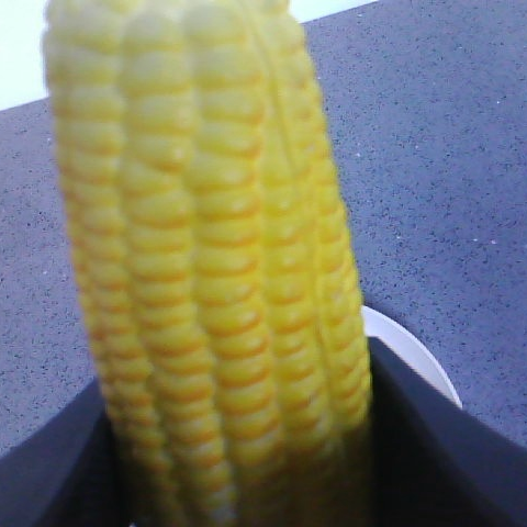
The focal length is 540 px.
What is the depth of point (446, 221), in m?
0.425
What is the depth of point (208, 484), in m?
0.087
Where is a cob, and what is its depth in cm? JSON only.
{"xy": [214, 266], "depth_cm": 7.8}
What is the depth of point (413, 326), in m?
0.398
